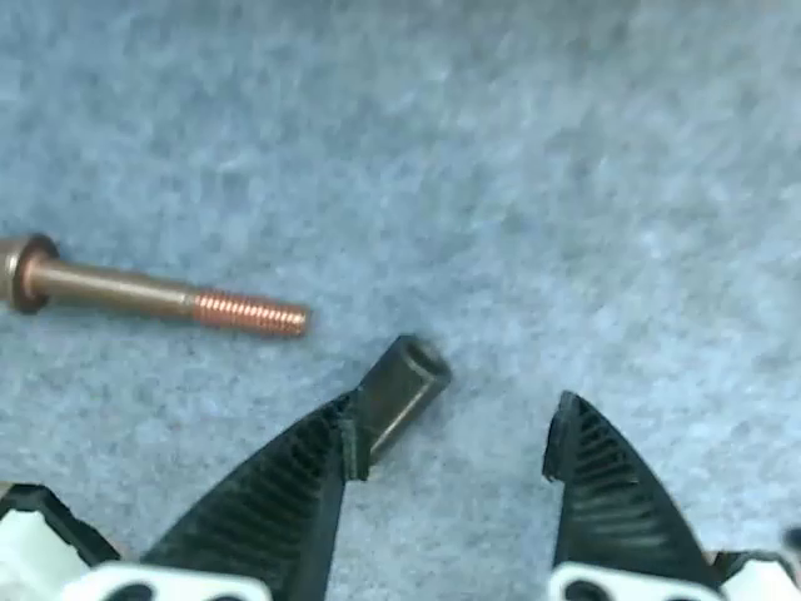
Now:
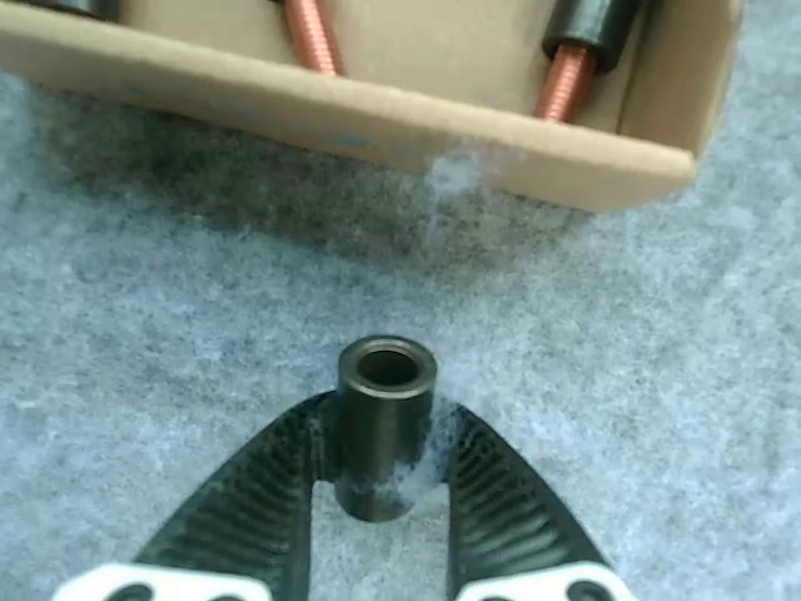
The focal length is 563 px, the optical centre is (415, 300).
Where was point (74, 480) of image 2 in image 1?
[289, 241]
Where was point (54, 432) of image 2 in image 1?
[258, 192]
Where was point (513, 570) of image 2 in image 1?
on the gripper
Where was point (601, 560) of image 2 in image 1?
on the gripper
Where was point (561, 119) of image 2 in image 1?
out of view
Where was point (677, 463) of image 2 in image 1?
out of view
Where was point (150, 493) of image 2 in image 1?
[373, 245]
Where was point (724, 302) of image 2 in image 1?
out of view
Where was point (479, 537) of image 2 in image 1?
on the gripper
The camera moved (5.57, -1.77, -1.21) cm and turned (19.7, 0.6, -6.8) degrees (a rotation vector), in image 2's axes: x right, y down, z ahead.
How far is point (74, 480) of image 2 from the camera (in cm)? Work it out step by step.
Same point in image 1: (289, 241)
Lens distortion: small
Without the rotation = (289, 241) rotated by (-19.7, -0.6, 6.8) degrees = (277, 422)
Disparity in x = 277 - 74 = 203 px
Pixels from centre = 277 - 415 = -138 px
Depth = (focal length · move right - pixels from centre · move ahead) / disparity = (563 · 5.57 - (-138) · (-1.21)) / 203 = (3135.91 - 166.98) / 203 = 2968.93 / 203 = 14.6 cm
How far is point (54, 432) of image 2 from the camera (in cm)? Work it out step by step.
Same point in image 1: (258, 192)
Lens distortion: small
Without the rotation = (258, 192) rotated by (-19.7, -0.6, 6.8) degrees = (256, 369)
Disparity in x = 256 - 54 = 202 px
Pixels from centre = 256 - 415 = -159 px
Depth = (focal length · move right - pixels from centre · move ahead) / disparity = (563 · 5.57 - (-159) · (-1.21)) / 202 = (3135.91 - 192.39) / 202 = 2943.52 / 202 = 14.6 cm
